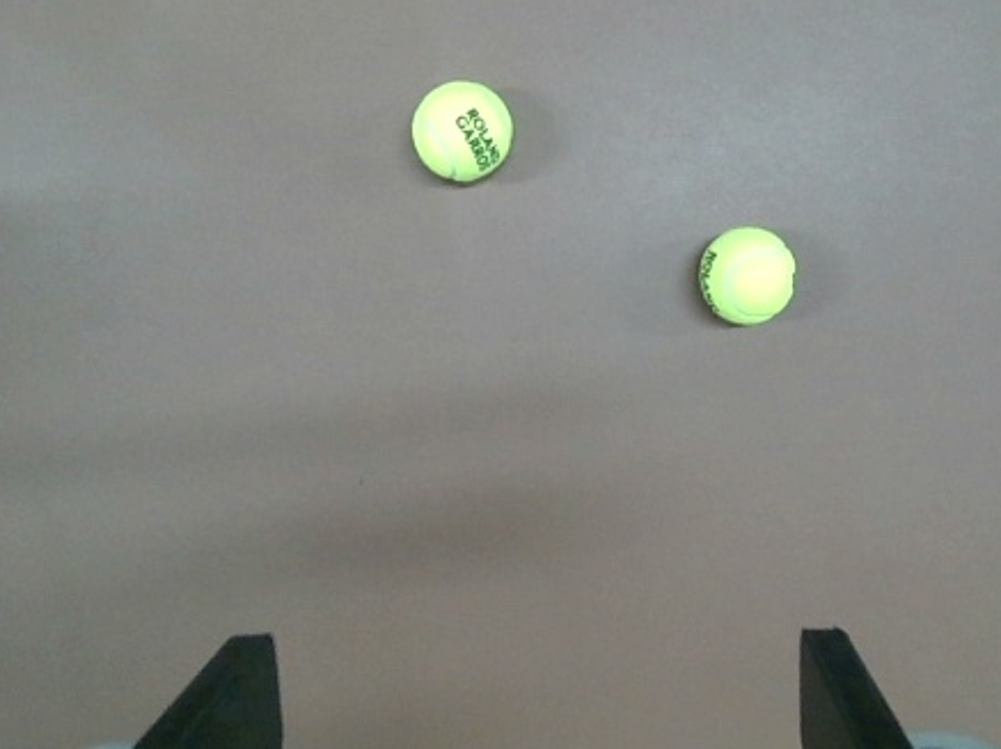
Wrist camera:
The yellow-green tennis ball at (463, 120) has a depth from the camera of 23.4 in.
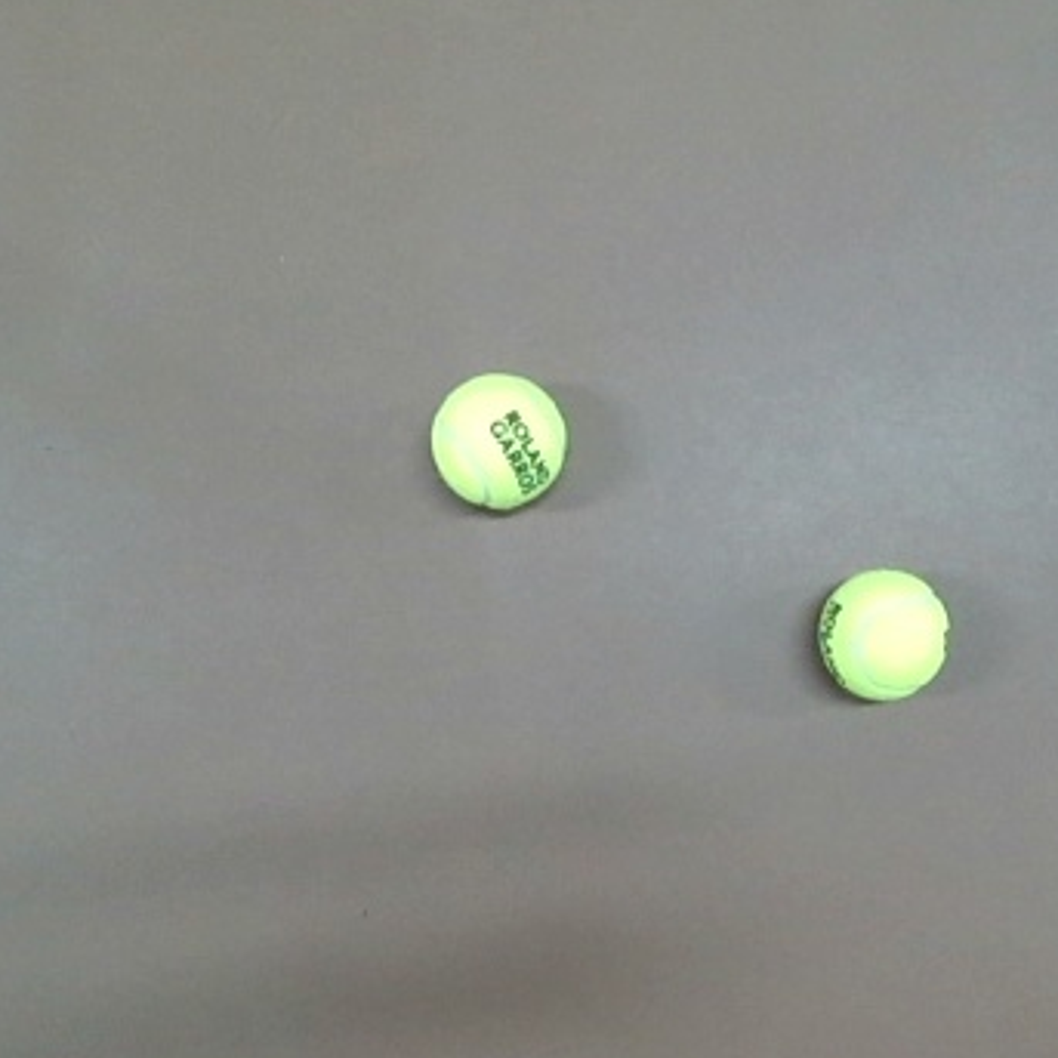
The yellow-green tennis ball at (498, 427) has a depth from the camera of 23.4 in.
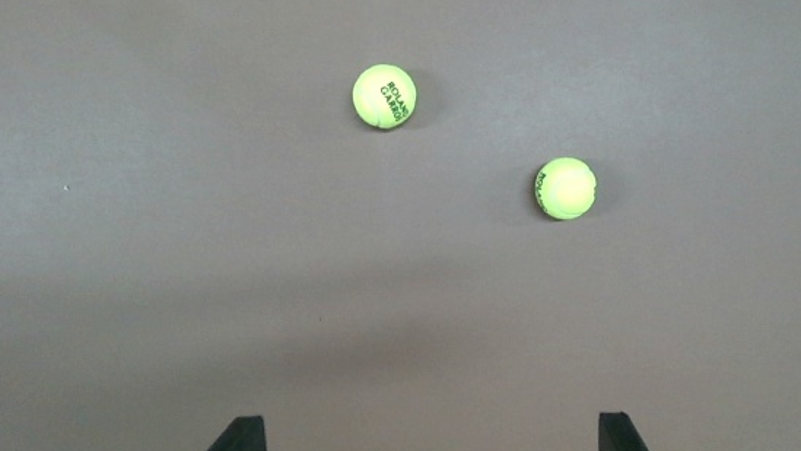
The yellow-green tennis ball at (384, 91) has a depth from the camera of 23.5 in.
